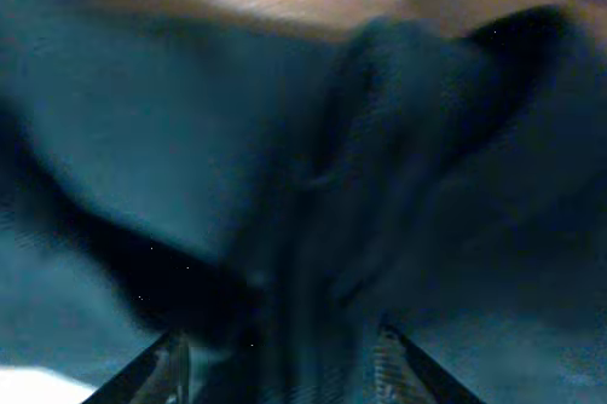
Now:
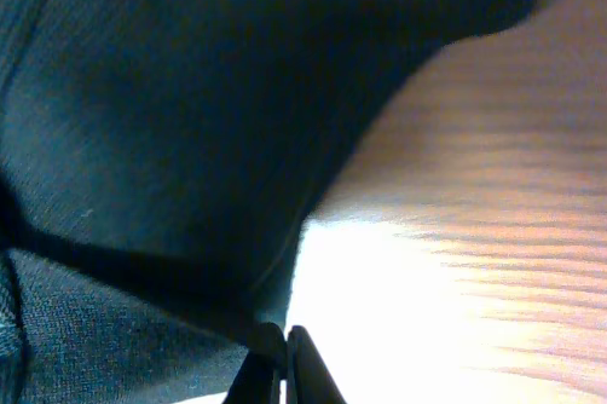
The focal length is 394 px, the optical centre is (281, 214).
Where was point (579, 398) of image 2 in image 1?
out of view
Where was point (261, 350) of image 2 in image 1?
on the gripper
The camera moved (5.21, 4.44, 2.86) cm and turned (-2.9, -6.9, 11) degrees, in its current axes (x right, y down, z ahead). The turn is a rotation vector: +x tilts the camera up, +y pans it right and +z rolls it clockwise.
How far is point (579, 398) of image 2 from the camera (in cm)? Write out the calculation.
Match in image 1: out of view, so can't triangulate
Depth ≈ 12.9 cm
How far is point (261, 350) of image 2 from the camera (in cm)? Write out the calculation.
Match in image 1: it moves with the camera, so can't triangulate
Depth ≈ 7.9 cm
